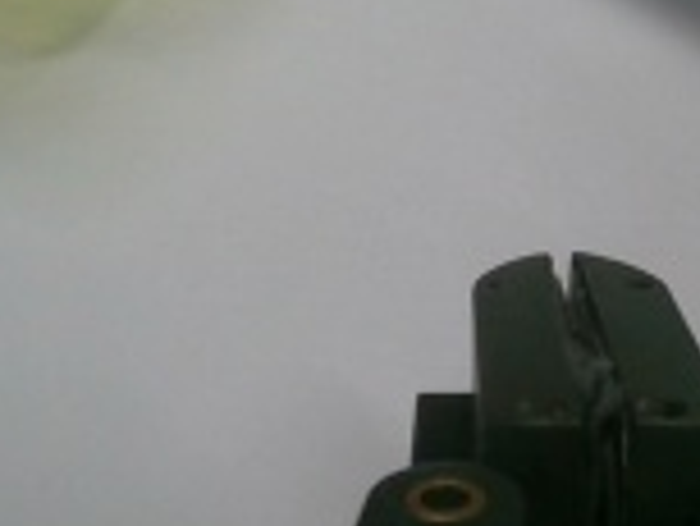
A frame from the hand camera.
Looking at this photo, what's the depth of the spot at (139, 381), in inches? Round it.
8 inches
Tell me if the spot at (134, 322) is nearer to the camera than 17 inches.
yes
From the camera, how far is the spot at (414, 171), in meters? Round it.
0.20 meters
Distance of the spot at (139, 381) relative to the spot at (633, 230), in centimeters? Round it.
10 centimeters
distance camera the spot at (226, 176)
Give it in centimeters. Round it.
21 centimeters
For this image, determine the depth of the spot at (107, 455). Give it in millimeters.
187 millimeters
